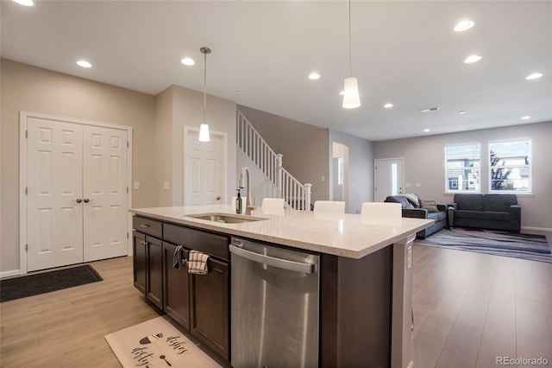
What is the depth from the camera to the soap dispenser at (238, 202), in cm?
241.4
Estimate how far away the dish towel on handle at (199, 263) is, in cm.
166.7
